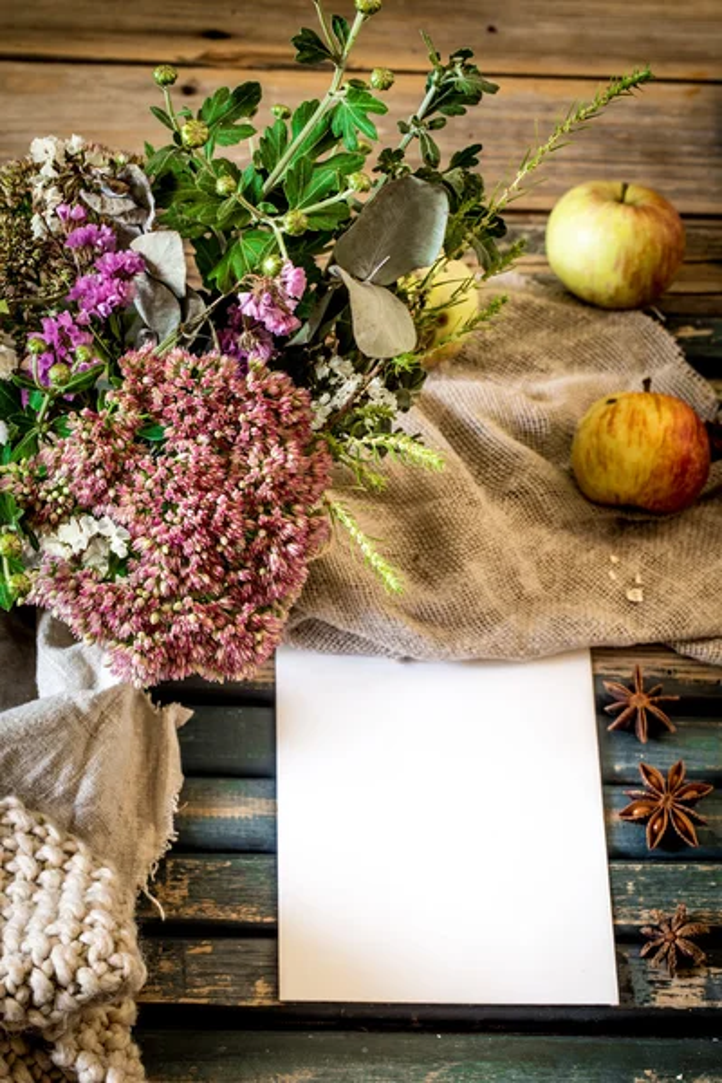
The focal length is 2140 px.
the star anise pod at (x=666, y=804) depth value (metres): 0.900
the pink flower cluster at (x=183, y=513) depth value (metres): 0.747
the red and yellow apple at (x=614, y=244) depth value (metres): 1.014
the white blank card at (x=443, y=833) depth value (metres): 0.891
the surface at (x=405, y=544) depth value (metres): 0.946
